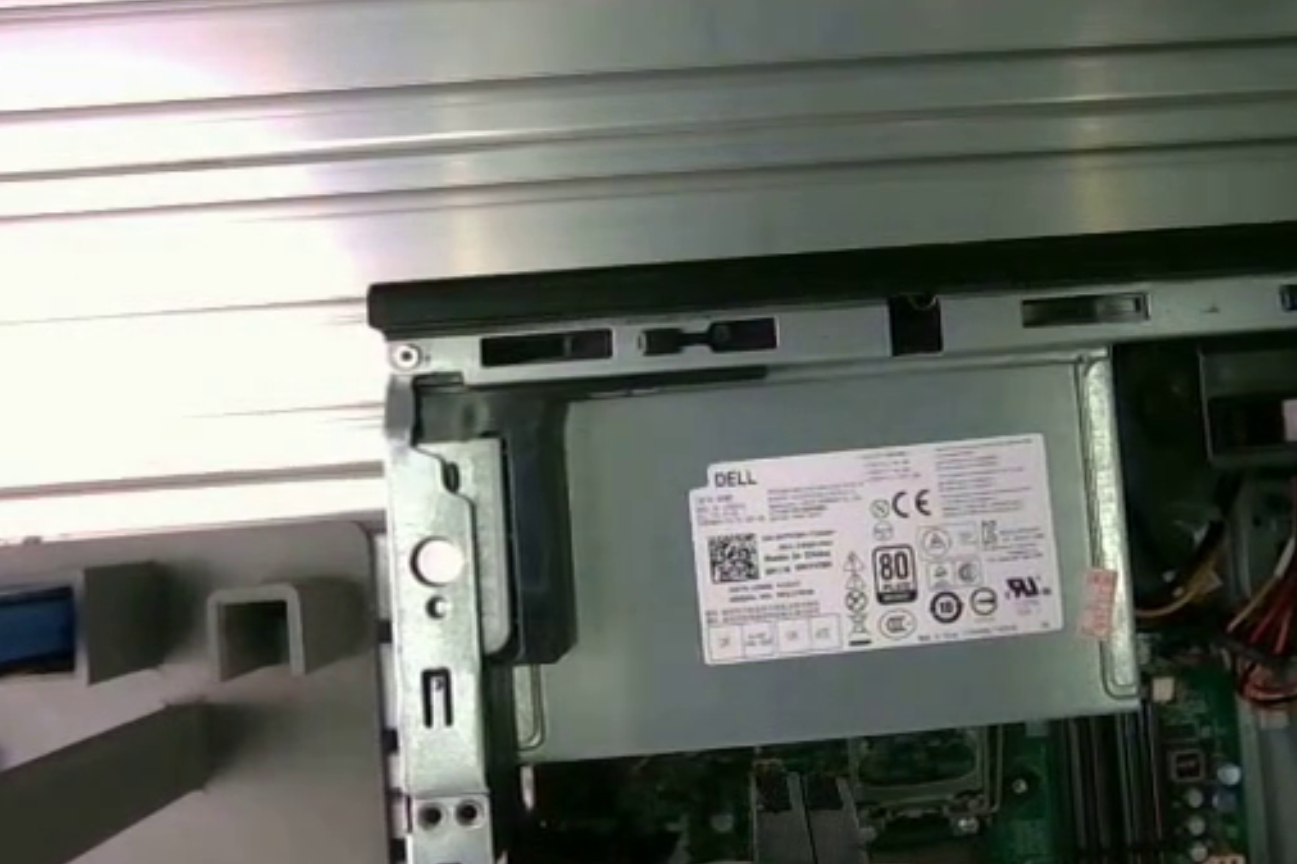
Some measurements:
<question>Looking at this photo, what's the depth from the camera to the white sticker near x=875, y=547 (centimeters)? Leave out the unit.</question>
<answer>21.7</answer>
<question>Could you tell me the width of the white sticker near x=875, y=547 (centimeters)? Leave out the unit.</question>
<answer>4.3</answer>
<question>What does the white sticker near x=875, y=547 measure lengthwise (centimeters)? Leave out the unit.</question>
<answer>7.6</answer>
